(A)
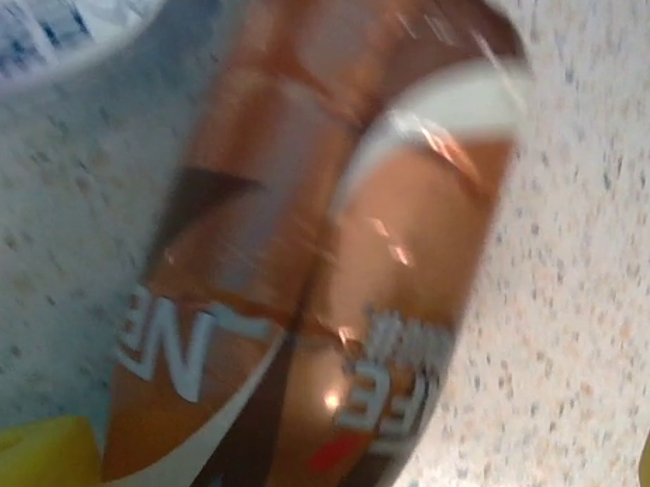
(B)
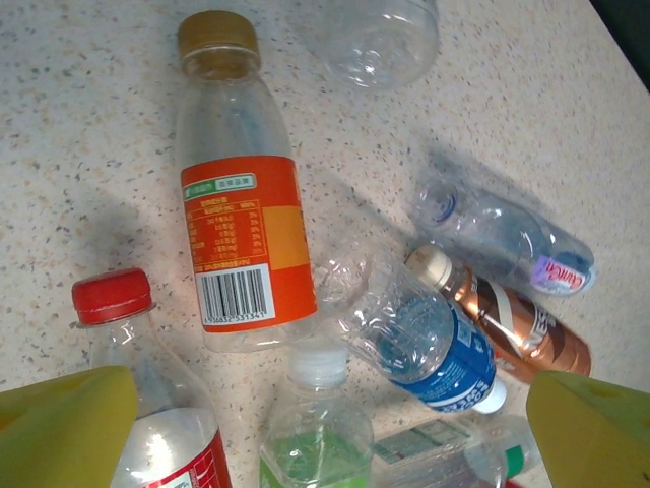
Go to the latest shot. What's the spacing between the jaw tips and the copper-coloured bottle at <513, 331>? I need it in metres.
~0.223 meters

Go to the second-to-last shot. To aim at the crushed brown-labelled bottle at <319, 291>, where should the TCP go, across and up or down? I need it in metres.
0.007 meters to the left, 0.034 meters up

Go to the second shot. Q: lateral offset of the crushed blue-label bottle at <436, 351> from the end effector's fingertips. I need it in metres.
0.061 meters to the right

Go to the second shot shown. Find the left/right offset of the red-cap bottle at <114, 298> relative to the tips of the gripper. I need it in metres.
0.088 meters to the left

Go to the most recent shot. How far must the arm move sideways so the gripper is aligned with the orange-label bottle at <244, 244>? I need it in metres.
0.038 meters to the left

